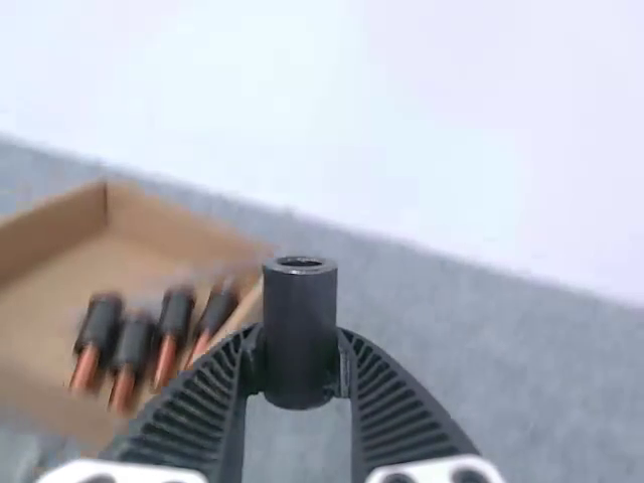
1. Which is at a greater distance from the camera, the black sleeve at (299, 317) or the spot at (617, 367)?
The spot at (617, 367).
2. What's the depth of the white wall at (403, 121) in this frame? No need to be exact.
402 millimeters.
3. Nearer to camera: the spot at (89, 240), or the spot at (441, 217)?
The spot at (89, 240).
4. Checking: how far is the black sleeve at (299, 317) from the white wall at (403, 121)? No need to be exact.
325 millimeters.
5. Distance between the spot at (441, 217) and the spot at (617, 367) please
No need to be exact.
195 millimeters.
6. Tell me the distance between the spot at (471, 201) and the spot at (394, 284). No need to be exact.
122 millimeters.
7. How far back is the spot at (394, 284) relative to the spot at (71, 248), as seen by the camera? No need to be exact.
70 millimeters.
